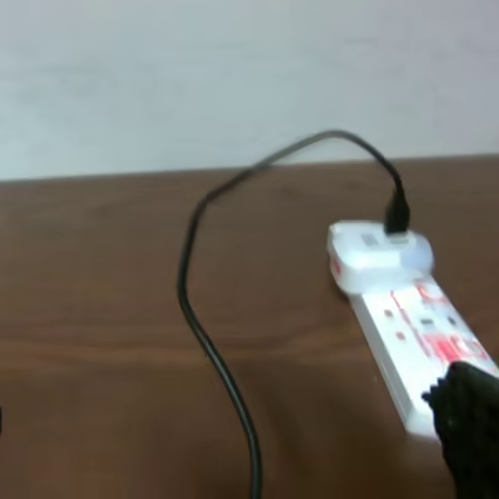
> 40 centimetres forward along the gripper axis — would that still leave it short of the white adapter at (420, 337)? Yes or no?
No
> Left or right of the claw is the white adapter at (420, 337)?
Right
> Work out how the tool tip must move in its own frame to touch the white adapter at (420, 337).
Right: 13.8 centimetres; down: 9.9 centimetres; forward: 16.5 centimetres
